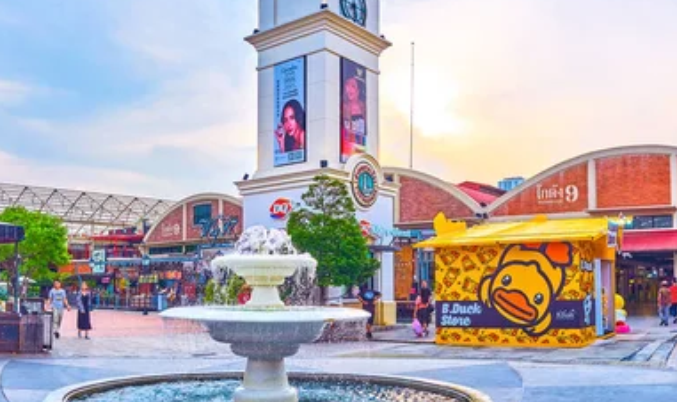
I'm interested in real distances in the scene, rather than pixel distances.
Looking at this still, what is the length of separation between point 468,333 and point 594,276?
3.47 meters

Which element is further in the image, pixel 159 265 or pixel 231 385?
pixel 159 265

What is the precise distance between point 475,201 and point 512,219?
222 centimetres

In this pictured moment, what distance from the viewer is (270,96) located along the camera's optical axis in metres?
36.4

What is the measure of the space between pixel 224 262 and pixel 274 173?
951 inches

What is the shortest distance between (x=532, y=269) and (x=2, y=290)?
36.1m

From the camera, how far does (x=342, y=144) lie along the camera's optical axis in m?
34.4

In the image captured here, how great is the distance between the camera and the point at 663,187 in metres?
35.3

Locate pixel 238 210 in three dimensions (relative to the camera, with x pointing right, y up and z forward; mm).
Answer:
(-5802, -564, 48047)

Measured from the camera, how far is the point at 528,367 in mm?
15387

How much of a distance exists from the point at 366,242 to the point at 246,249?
17.4 m

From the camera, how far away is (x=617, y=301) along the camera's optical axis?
83.2 feet

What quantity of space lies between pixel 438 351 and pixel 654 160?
20.7m

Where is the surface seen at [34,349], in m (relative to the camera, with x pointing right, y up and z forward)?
(-6.64, -3.24, 18.14)

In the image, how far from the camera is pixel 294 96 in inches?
1389

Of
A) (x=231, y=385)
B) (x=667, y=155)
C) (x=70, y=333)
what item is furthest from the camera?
(x=667, y=155)

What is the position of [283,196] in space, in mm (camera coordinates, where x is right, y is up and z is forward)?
(-2297, 191, 34350)

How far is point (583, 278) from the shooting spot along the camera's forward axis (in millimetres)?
19401

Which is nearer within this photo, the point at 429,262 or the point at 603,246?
the point at 603,246

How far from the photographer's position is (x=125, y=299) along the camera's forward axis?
52222 mm

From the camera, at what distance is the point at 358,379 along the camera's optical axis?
12.8 m

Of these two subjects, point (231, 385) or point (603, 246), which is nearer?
point (231, 385)

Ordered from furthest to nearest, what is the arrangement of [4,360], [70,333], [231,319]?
[70,333] → [4,360] → [231,319]
